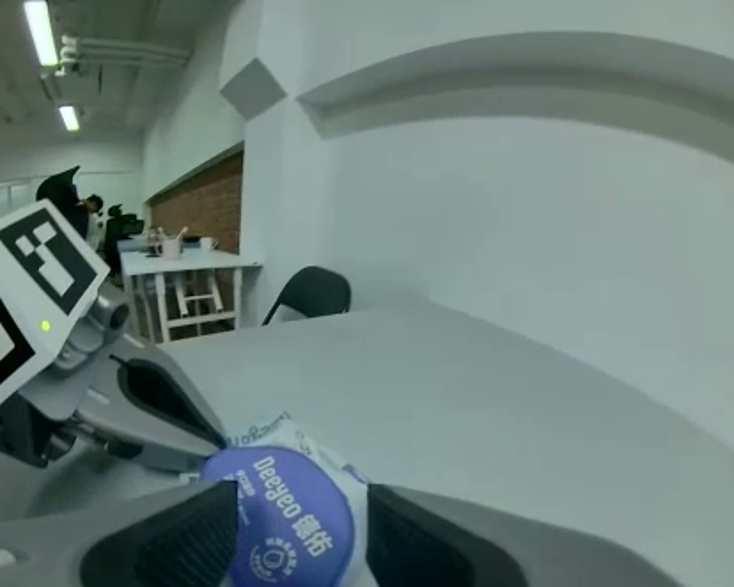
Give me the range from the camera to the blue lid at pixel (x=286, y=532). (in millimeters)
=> 101 millimeters from the camera.
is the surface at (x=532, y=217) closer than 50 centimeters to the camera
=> no
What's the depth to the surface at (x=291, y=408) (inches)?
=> Estimated at 9.8 inches.
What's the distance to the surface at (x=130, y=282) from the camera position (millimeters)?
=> It's 1581 millimeters away.
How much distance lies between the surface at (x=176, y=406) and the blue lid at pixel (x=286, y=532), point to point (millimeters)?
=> I get 120 millimeters.
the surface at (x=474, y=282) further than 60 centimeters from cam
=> yes
